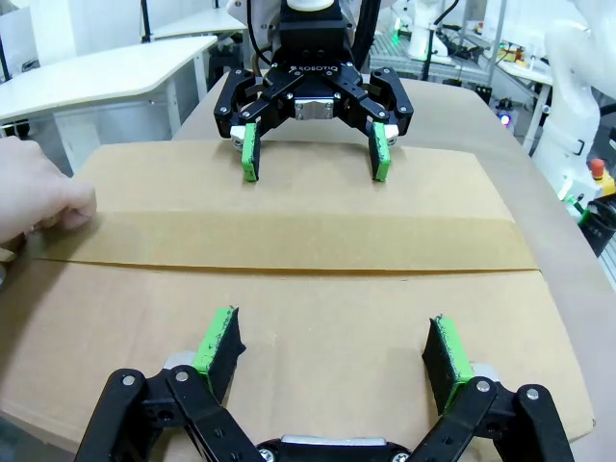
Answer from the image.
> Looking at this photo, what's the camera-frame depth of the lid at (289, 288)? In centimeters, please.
16.5 cm
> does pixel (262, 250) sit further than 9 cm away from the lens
yes
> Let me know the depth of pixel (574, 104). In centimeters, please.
48.3 cm
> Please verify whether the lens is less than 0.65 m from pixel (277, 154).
yes
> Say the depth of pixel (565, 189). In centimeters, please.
56.0 cm
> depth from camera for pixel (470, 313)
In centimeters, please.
15.3 cm
